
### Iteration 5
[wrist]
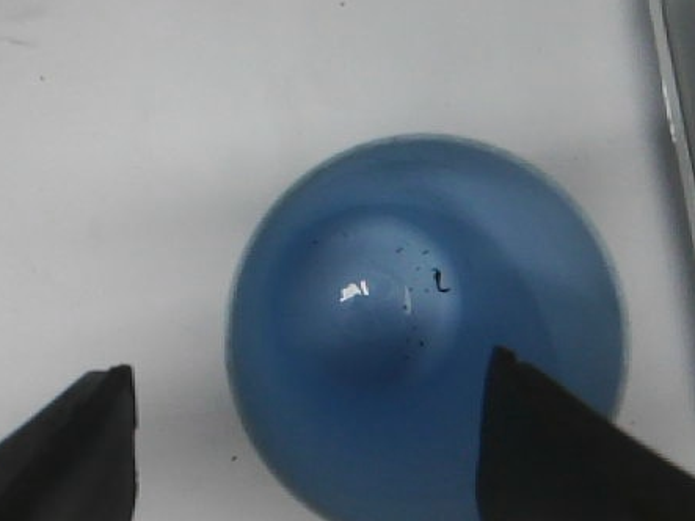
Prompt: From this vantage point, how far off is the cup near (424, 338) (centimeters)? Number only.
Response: 22.2

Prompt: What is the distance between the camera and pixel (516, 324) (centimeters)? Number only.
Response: 18.6

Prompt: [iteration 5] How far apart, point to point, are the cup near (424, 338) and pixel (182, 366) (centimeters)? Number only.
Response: 6.9

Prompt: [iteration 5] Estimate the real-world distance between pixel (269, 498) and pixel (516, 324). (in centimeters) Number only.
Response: 8.9


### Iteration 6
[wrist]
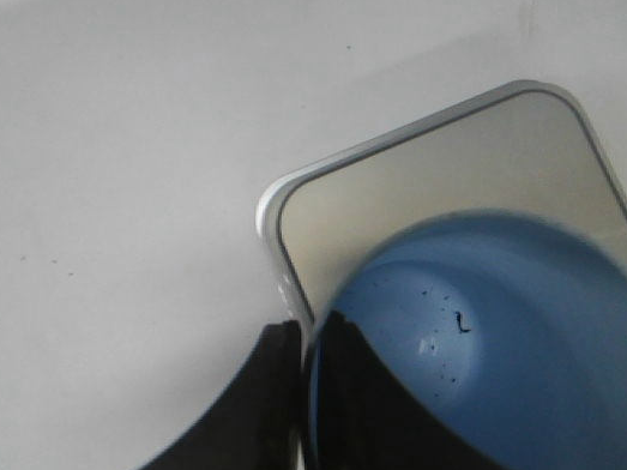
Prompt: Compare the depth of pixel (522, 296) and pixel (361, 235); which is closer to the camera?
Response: pixel (522, 296)

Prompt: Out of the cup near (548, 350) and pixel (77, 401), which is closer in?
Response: cup near (548, 350)

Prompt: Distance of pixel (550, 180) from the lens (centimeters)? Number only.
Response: 23.7

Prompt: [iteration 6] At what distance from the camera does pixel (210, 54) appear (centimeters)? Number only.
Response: 27.4

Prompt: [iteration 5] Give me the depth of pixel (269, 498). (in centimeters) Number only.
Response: 22.1

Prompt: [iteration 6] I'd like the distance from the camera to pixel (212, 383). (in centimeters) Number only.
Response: 25.5

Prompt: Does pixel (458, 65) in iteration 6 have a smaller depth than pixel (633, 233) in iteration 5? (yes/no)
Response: no

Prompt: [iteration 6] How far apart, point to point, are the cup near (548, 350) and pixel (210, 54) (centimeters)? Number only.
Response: 19.5

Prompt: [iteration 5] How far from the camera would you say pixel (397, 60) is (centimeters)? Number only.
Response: 22.5

